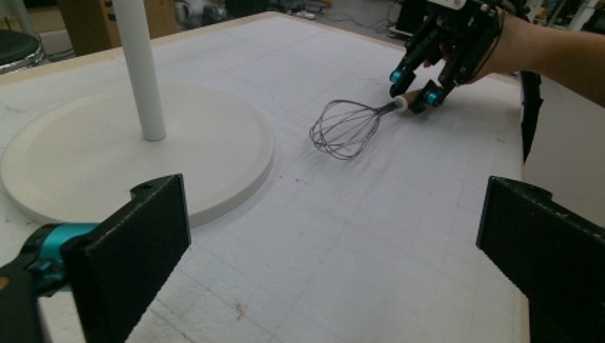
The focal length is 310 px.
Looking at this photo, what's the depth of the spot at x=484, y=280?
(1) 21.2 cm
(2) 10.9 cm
1
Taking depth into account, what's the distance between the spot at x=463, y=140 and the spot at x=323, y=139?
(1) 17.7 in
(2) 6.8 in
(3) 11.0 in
2
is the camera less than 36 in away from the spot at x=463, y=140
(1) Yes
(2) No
1
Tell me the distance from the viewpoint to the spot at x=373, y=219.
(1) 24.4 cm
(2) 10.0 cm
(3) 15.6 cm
1
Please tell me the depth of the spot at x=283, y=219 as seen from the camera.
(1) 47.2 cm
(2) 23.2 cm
2
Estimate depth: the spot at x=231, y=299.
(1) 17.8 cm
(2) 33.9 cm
1
